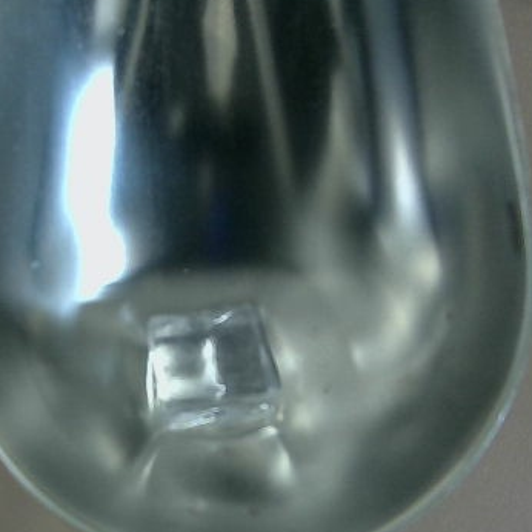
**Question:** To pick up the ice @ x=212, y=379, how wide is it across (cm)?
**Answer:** Just about 2.6 centimeters.

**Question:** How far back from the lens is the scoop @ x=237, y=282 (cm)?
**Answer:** 15.3 centimeters or so.

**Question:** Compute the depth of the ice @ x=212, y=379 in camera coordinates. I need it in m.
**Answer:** Depth: 0.143 meters.

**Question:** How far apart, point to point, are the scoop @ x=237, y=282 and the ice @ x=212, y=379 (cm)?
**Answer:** About 2.3 centimeters apart.

